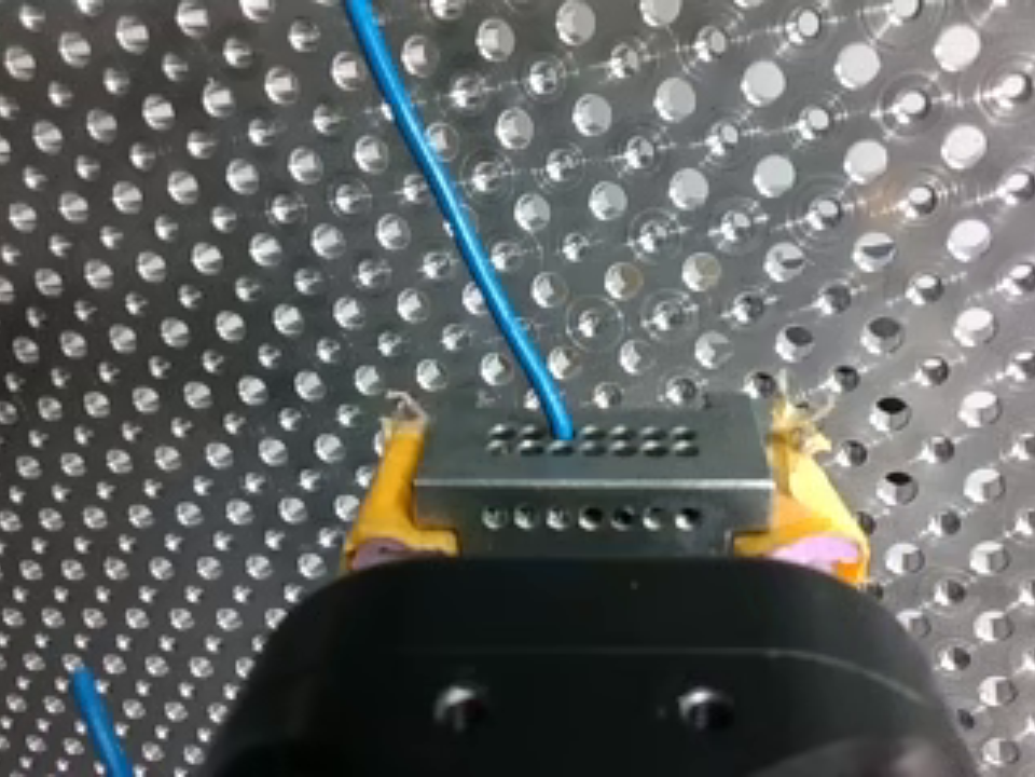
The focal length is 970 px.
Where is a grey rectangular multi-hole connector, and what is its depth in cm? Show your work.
Pixel: (654, 487)
Edge pixels: (414, 491), (766, 471)
Span in the image = √((766 - 414)² + (491 - 471)²) = 353 px
Physical span ≈ 4.2 cm
Depth = focal length × physical span / span in the image = 970 × 4.2 / 353 = 11.5 cm
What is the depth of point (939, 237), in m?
0.216
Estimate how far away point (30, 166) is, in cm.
28.2
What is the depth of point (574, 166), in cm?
23.4
